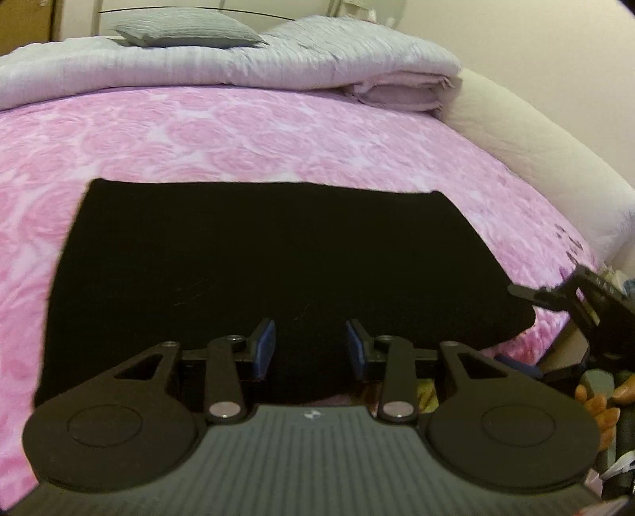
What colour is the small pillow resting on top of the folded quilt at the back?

The small pillow is grey.

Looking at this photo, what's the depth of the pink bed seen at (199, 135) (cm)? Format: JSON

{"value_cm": 45.1}

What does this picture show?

A black gripper with two jaws is in front of a bed with a pink floral cover, where a black cloth lies flat, with a folded pale quilt and a pillow behind it and part of a hand and another black device at the right edge.

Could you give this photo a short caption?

A gripper faces a dark piece of fabric laid out on a floral bed.

